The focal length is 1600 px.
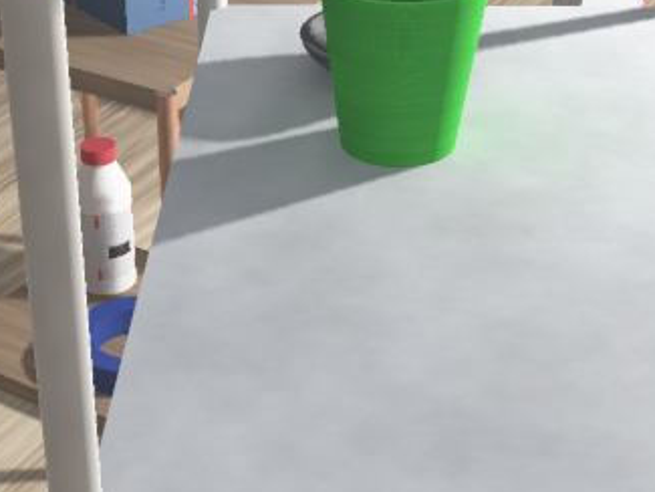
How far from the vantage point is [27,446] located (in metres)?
1.221

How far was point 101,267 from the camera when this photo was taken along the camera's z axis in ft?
4.502

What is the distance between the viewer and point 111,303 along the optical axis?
1.329m

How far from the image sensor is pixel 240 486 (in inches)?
20.52

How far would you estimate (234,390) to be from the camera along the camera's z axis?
0.569m

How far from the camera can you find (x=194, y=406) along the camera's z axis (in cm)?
56.0

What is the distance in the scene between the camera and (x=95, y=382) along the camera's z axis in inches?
49.39

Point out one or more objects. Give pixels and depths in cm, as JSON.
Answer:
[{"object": "bottle", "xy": [105, 218], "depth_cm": 135.0}]
